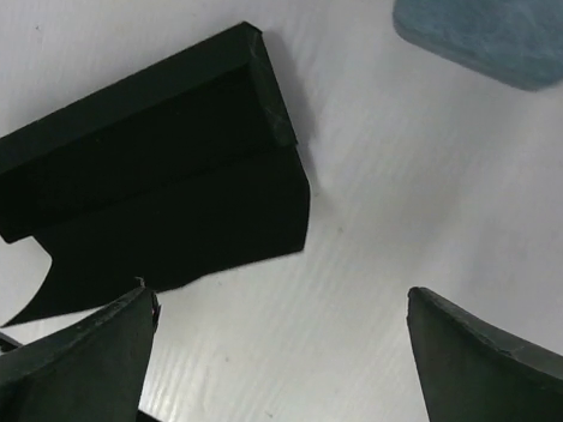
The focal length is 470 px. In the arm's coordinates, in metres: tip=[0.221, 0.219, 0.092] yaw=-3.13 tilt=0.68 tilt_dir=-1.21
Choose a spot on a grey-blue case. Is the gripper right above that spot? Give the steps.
Grey-blue case: pixel (517, 19)
Spot straight below the gripper: (328, 235)
Offset right in the image ≈ 0.069 m
Offset up in the image ≈ 0.086 m
Image right, in the arm's axes = (cos(yaw), sin(yaw)) = (cos(-3.13), sin(-3.13)) = (-1.000, -0.012)
Image up, in the arm's axes = (-sin(yaw), cos(yaw)) = (0.012, -1.000)
Move = offset right · image right + offset up · image up = 0.069 · (-1.000, -0.012) + 0.086 · (0.012, -1.000) = (-0.068, -0.087) m
Goal = tip + move = (0.221, 0.219) + (-0.068, -0.087) = (0.153, 0.132) m
Distance to move = √((-0.068)² + (-0.087)²) = 0.110 m
Lined up (within 0.02 m)? 0.110 ≥ 0.02, so no
